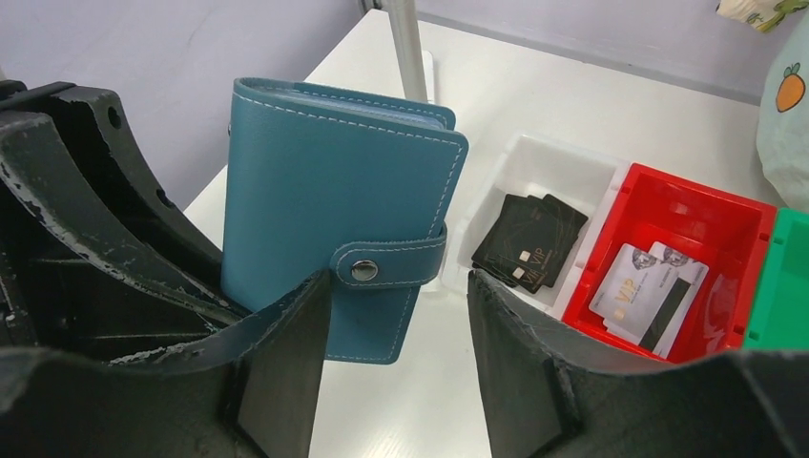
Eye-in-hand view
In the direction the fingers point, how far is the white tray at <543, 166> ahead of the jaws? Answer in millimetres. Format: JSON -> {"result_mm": 264}
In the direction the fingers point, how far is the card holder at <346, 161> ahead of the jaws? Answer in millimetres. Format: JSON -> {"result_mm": 16}
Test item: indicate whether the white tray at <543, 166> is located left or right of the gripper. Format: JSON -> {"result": "right"}
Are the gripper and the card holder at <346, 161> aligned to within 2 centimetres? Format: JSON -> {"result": false}
